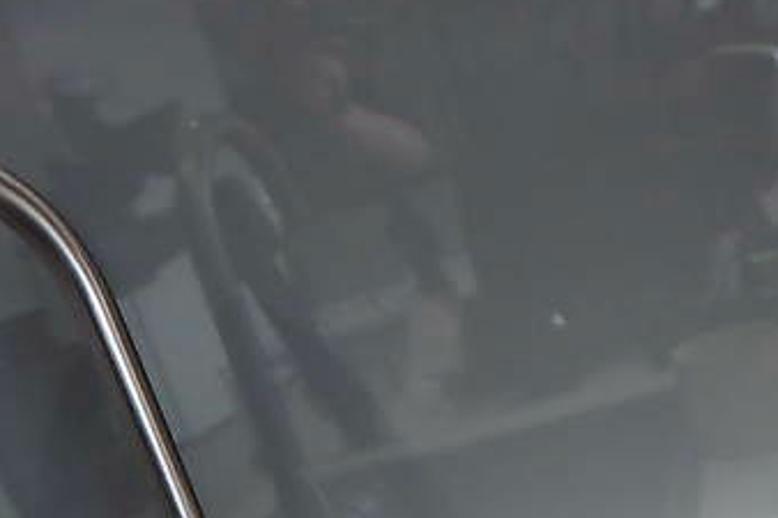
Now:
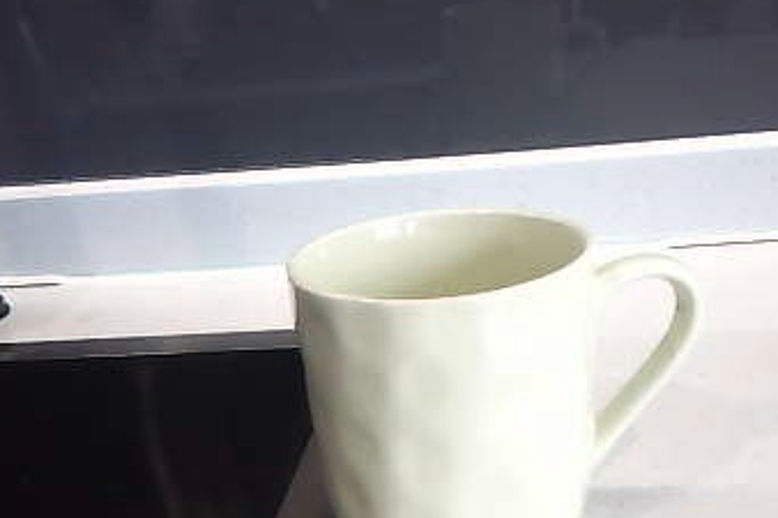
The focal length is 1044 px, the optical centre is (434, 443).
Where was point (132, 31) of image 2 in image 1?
[392, 476]
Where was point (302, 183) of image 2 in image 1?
out of view
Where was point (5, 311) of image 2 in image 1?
out of view
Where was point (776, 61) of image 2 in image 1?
out of view
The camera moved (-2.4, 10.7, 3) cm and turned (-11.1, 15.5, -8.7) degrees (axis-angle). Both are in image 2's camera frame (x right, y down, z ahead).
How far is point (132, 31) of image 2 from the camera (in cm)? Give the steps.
Match in image 1: (392, 476)
Lens distortion: small
Without the rotation = (392, 476) rotated by (11.1, -15.5, 8.7) degrees = (107, 238)
Shift in y = 238 − 31 = 207 px
Pixels from centre = 238 − 443 = -205 px
Depth = (focal length × move down − pixels from centre × move ahead) ÷ shift = (1044 × 10.7 − (-205) × 3) ÷ 207 = (11170.8 − (-615)) ÷ 207 = 11785.8 ÷ 207 = 56.9 cm
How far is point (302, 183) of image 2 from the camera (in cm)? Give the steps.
Match in image 1: out of view, so can't triangulate
Depth ≈ 58.6 cm
